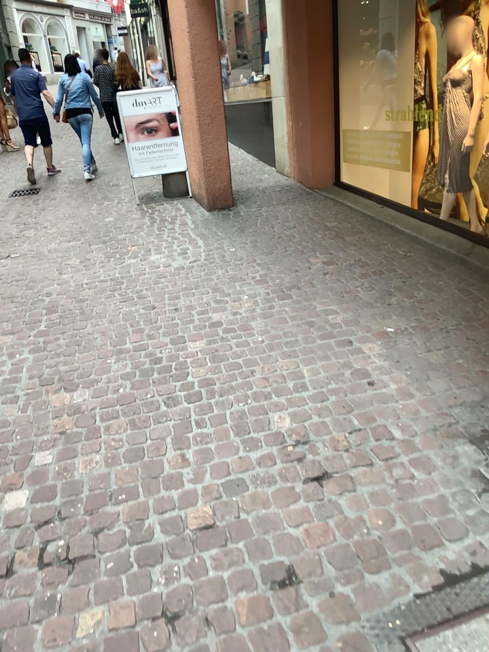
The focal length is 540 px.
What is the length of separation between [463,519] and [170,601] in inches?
40.4

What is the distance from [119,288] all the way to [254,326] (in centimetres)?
124

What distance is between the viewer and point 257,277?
390 centimetres

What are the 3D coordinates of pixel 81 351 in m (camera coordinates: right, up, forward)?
(-0.95, -0.19, 3.19)

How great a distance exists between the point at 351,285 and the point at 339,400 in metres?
1.31

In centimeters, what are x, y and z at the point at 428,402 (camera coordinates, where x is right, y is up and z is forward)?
(84, -38, 245)

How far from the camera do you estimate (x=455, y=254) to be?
12.9 ft

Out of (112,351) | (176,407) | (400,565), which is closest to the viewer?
(400,565)

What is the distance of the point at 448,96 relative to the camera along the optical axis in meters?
4.47

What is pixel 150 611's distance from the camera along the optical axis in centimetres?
166

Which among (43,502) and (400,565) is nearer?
(400,565)

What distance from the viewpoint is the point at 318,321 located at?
128 inches

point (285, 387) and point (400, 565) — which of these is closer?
point (400, 565)

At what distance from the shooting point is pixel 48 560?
1854 millimetres

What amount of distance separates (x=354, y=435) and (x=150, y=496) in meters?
0.88

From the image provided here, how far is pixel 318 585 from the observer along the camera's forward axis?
1.69m

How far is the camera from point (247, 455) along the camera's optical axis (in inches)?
88.5

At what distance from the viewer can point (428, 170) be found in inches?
189

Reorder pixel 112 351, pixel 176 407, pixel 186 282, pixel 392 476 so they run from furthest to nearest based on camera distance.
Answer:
1. pixel 186 282
2. pixel 112 351
3. pixel 176 407
4. pixel 392 476

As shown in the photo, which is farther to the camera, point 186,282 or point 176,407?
point 186,282

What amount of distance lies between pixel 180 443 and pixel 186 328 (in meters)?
1.08

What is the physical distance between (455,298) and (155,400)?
1955 mm

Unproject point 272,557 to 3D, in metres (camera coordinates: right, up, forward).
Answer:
(0.10, -0.79, 1.79)
